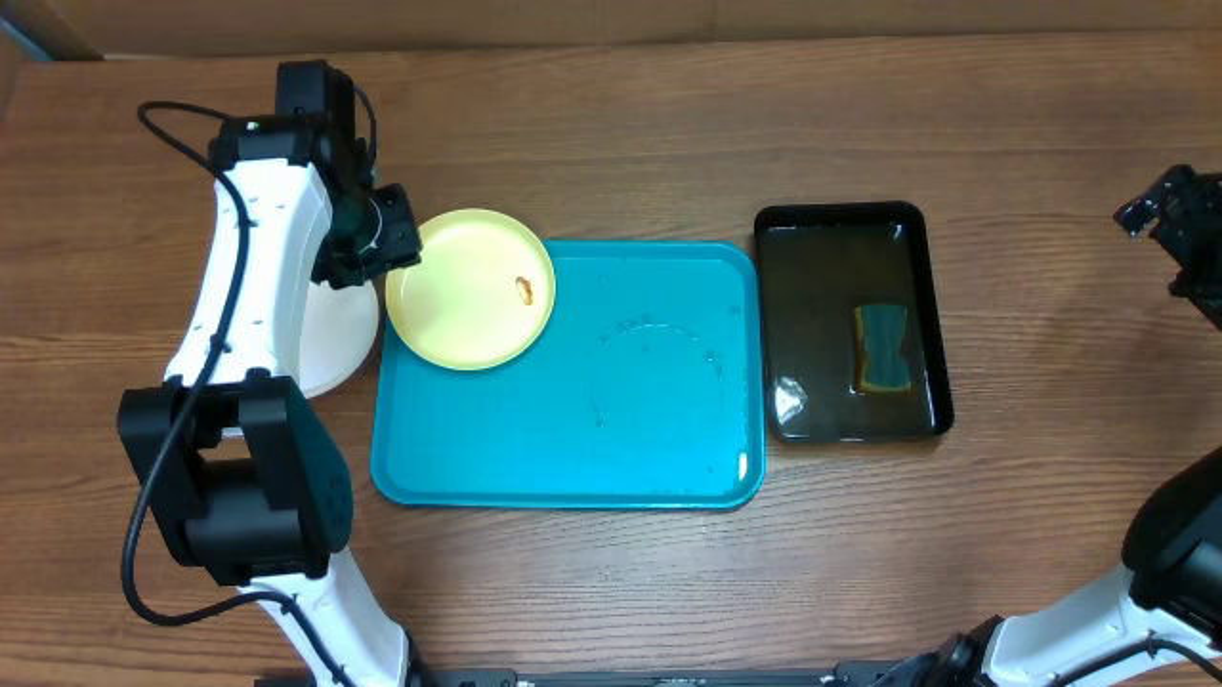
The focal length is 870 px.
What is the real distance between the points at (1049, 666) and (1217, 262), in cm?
34.8
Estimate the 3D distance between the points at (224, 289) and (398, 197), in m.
0.284
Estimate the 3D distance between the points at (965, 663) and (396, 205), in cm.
61.2
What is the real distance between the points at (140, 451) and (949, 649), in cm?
61.8
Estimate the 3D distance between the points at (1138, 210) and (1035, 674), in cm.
39.7
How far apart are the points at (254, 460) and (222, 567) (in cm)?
8.6
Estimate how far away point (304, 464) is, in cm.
47.7
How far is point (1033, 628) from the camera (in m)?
0.637
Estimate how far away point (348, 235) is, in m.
0.722
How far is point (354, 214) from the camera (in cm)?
69.6
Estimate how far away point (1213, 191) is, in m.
0.714
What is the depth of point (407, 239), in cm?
76.6
